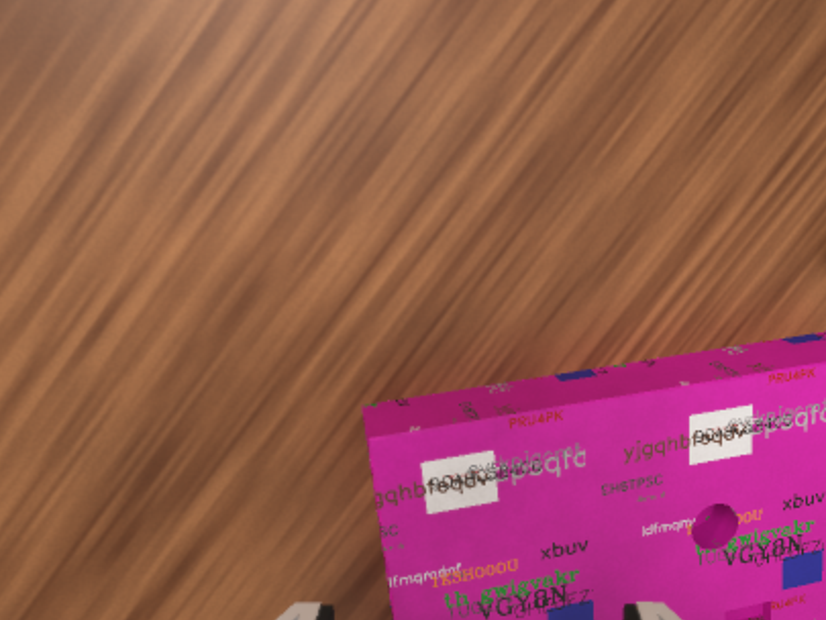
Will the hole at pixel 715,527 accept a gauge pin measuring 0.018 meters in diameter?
No
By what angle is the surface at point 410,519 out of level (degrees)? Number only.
0
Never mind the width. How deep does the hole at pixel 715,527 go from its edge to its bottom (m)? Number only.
0.010
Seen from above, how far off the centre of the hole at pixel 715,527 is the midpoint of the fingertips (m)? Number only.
0.063
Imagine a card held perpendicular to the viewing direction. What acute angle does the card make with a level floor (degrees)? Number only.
14
